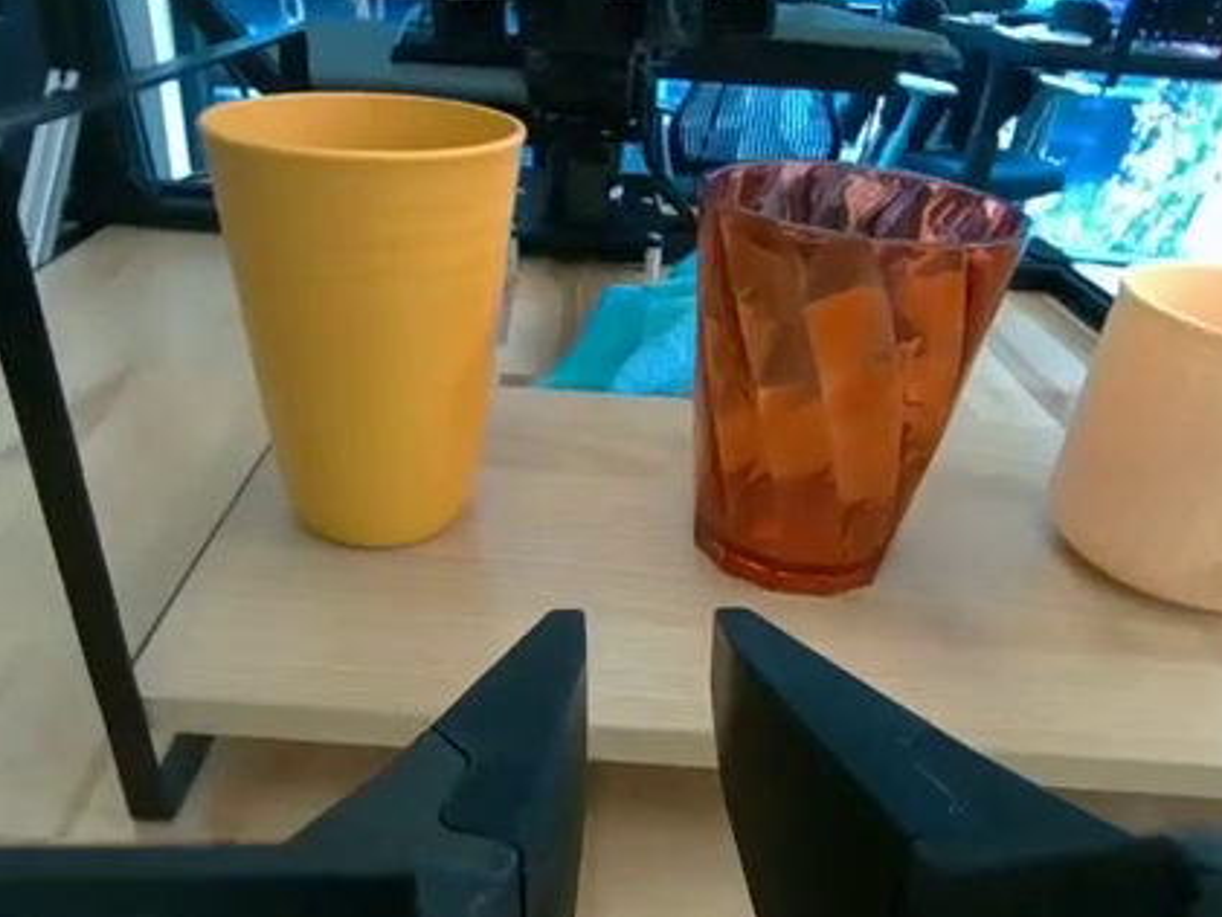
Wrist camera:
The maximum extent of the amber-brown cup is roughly 13 cm.
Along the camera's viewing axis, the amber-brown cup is 23 cm out.
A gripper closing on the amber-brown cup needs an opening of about 7 cm.
